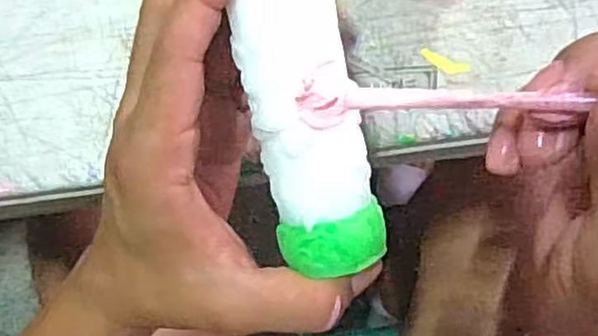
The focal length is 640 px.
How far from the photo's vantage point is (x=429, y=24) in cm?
31.6

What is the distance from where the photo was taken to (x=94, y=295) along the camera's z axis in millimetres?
263

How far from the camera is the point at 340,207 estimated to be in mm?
231

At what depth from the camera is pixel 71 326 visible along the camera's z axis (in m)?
0.278

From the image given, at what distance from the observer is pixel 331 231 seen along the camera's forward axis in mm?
230

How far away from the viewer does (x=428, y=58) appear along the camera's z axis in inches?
12.39

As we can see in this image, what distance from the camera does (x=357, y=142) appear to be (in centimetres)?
23.6

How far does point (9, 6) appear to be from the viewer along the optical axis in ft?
1.036

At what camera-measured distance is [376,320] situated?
2.060 ft
